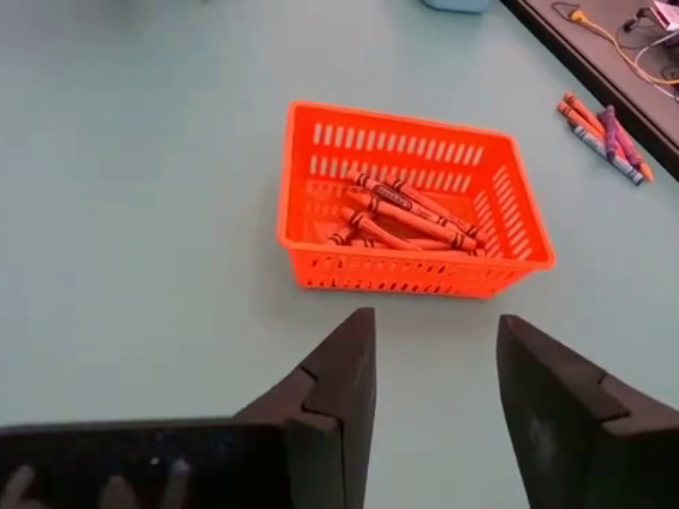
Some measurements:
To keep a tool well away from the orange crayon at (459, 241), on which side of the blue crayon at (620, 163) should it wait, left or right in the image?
Right.
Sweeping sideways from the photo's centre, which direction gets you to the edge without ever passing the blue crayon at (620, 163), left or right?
Left.
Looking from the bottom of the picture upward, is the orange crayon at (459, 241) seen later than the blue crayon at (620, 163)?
No.
